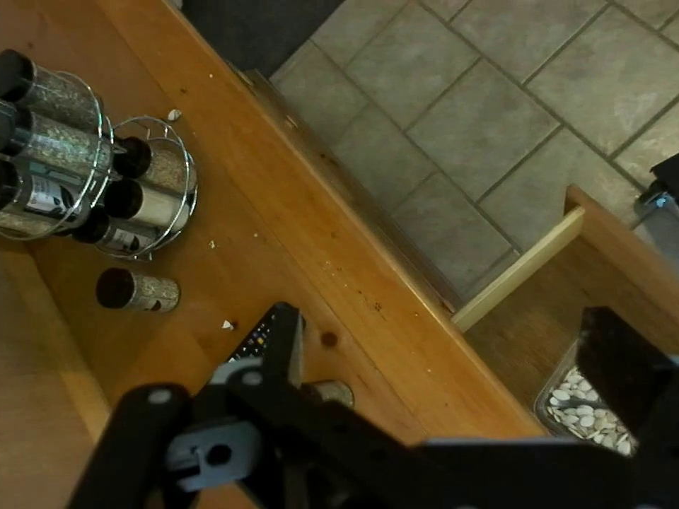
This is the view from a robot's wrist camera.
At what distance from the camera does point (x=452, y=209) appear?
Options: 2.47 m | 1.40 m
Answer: 1.40 m
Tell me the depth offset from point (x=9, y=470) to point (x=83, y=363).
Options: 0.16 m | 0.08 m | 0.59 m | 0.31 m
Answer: 0.16 m
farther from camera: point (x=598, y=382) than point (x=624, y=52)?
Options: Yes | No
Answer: No
